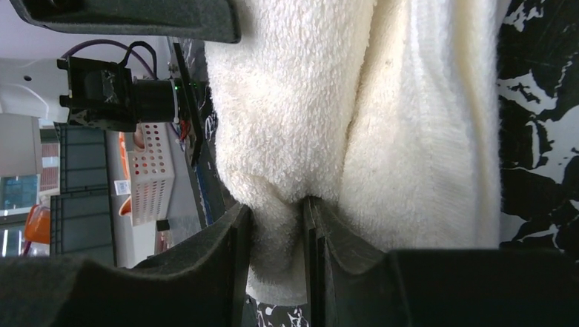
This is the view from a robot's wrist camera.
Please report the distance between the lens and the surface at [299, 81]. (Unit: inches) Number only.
4.7

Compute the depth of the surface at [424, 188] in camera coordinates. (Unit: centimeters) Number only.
10.4

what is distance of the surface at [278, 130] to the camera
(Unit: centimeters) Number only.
12.7

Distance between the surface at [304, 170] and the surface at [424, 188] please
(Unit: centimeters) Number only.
4.7

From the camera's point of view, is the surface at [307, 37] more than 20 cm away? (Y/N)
N.

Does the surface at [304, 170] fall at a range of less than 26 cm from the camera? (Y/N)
Y.

